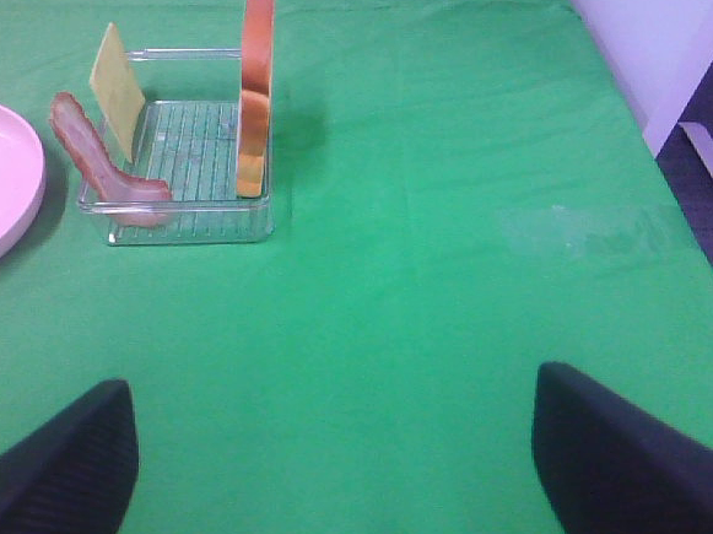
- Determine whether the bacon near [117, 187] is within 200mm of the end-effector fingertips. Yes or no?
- No.
